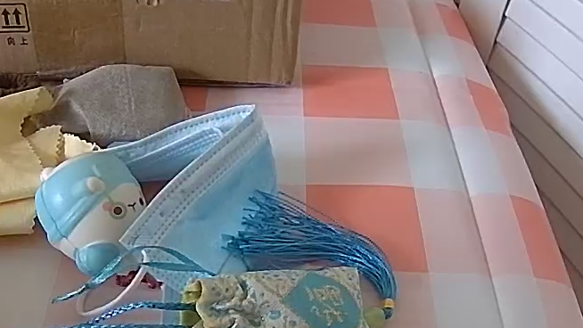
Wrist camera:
If you listed the objects in the order a Hebrew reader scans a line, which comes first, the blue round toy or the blue face mask?
Answer:
the blue face mask
If I exchange the positions of the blue face mask and the blue round toy, which way does the blue face mask travel in this photo, left or right?
Answer:
left
